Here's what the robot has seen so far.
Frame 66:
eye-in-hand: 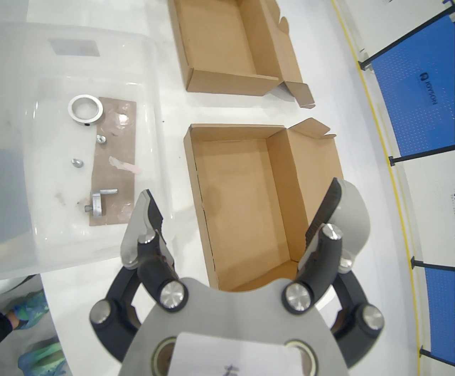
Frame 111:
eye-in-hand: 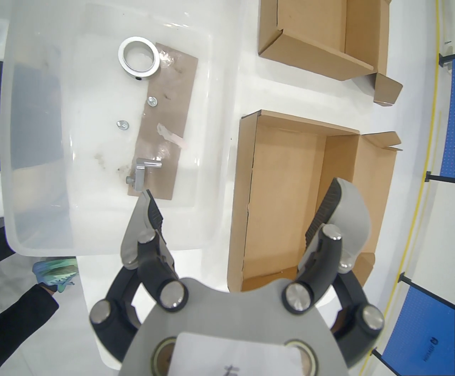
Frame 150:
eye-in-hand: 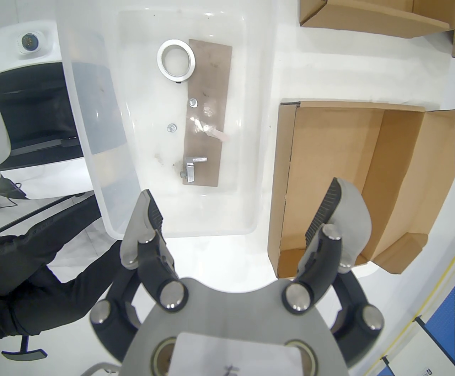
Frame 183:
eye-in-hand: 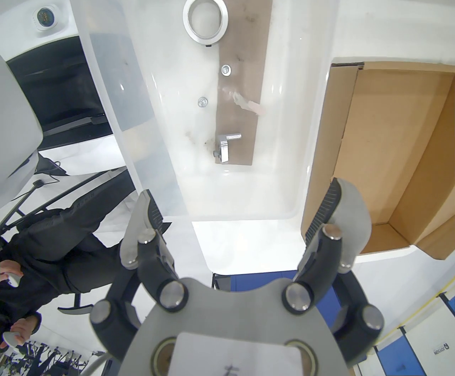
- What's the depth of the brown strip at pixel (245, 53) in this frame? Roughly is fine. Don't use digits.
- Twenty-one centimetres
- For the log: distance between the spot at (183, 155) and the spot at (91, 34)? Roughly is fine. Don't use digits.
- Eighteen centimetres
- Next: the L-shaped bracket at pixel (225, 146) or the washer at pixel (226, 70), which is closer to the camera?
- The washer
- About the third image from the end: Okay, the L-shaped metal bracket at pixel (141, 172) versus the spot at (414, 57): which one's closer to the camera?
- The L-shaped metal bracket at pixel (141, 172)
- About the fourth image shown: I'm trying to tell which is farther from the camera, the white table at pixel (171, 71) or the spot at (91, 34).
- The white table at pixel (171, 71)
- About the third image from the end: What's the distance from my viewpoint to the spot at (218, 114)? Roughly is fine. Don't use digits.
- Twenty-seven centimetres
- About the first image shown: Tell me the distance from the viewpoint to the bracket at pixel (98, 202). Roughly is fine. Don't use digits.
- Twenty-four centimetres
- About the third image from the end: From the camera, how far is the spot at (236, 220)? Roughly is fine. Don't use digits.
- Twenty-nine centimetres
